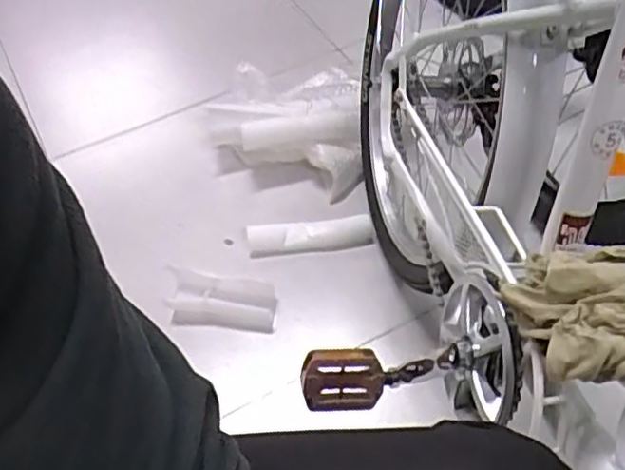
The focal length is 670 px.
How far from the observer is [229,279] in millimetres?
972

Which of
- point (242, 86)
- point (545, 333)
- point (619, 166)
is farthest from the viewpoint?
point (242, 86)

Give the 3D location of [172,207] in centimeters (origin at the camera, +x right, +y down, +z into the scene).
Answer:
(-23.3, -4.5, 111.0)

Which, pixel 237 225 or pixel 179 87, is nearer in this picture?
pixel 237 225

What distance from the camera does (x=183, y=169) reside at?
1180mm

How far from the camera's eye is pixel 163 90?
1402mm

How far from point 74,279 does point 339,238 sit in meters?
0.80

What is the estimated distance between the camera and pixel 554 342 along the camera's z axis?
19.24 inches

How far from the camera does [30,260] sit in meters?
0.25

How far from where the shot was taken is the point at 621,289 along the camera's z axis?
1.568 feet

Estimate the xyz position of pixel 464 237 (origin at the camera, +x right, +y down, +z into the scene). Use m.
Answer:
(0.152, 0.002, 0.667)

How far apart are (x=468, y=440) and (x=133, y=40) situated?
126.4cm

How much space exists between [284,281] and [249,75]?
0.47 meters

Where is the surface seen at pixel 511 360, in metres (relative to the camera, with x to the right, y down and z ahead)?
(0.170, 0.107, 0.570)

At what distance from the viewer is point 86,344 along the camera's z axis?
0.864 ft

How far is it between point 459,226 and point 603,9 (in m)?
0.27

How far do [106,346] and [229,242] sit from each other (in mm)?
793

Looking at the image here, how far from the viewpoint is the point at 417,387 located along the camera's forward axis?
70.1 centimetres

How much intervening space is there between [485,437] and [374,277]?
0.60 m

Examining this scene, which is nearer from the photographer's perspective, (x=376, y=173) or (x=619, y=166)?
(x=619, y=166)

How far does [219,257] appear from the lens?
103.2 centimetres

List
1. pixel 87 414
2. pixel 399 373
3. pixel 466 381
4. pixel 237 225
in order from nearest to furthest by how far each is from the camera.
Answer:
pixel 87 414
pixel 466 381
pixel 399 373
pixel 237 225
